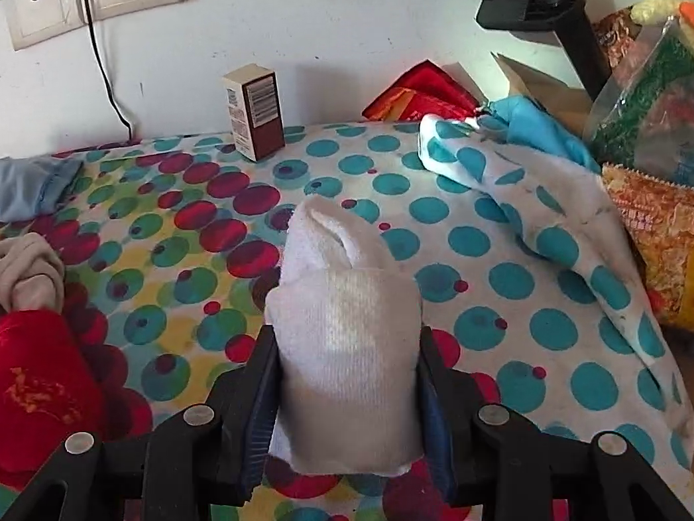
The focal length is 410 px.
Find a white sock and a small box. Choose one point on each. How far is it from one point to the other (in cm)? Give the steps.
White sock: at (347, 353), depth ≈ 9.3 cm
Small box: at (253, 111), depth ≈ 26.1 cm
Offset in the image plane ≈ 12.7 cm
Depth offset = 26.1 - 9.3 = 16.8 cm
Straight-line distance = sqrt(offset in the image plane^2 + depth offset^2) = sqrt(12.7^2 + 16.8^2) = 21.1 cm
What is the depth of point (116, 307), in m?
0.19
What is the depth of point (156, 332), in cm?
17.8
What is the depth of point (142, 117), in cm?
31.1
